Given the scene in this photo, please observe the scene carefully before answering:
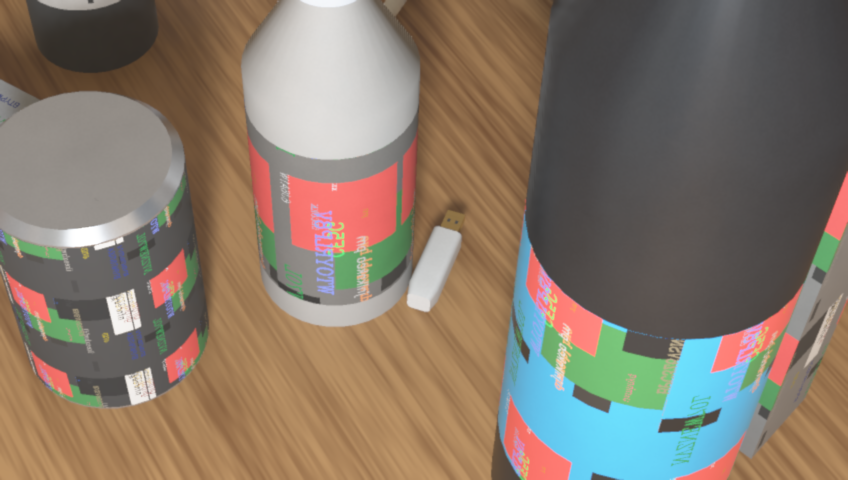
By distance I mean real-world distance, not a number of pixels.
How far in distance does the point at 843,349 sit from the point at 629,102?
288 mm

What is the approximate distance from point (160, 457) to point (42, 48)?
235mm

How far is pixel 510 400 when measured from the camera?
49.4 cm

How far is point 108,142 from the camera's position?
512 mm

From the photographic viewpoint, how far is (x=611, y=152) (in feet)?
1.196

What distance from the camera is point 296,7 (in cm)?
49.4

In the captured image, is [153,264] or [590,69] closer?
[590,69]

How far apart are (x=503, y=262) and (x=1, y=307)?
213 millimetres

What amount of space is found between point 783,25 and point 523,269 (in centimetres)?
13.3

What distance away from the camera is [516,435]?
0.498m

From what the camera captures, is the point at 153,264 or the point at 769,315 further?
the point at 153,264

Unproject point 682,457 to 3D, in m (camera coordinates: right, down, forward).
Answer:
(0.083, 0.070, 0.463)

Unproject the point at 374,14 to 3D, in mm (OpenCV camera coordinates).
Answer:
(-17, -79, 501)

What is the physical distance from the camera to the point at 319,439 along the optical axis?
56.4cm

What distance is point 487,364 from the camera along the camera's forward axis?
23.20 inches

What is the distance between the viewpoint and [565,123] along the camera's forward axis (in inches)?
14.82

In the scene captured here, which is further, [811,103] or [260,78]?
[260,78]

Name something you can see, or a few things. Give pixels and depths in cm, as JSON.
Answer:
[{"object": "can", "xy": [101, 248], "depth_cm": 49.0}]
